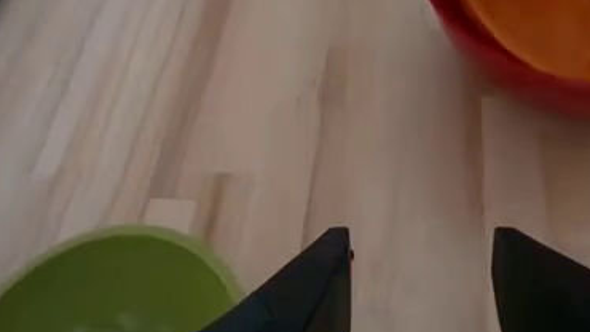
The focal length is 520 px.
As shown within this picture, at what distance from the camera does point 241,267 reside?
408 mm

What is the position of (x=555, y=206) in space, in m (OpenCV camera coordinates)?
(0.200, 0.031, 0.370)

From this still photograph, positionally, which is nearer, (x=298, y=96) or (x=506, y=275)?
(x=506, y=275)

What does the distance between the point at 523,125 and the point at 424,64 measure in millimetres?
106

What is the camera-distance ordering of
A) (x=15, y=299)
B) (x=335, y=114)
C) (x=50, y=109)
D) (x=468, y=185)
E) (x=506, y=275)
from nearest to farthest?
(x=506, y=275) < (x=15, y=299) < (x=468, y=185) < (x=335, y=114) < (x=50, y=109)

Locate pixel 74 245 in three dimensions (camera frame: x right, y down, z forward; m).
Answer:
(-0.138, 0.050, 0.358)

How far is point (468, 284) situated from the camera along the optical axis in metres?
0.361

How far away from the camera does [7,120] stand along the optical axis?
0.532 meters

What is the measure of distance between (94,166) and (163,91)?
0.295 ft

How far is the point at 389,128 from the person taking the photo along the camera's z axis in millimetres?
436

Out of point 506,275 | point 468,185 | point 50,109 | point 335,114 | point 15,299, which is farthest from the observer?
point 50,109

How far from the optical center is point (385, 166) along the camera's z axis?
42.0cm

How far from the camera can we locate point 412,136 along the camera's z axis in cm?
42.8

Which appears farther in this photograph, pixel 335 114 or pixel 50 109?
pixel 50 109

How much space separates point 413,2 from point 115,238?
0.342 meters

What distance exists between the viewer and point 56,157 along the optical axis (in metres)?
0.498

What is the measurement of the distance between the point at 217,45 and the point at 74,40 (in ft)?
0.505

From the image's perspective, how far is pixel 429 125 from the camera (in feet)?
1.407

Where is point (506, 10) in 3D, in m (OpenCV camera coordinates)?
(0.170, -0.126, 0.393)

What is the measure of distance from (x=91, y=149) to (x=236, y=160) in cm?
13.6

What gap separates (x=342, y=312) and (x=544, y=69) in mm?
283

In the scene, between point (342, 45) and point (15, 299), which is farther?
point (342, 45)

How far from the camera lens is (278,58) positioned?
1.638 feet
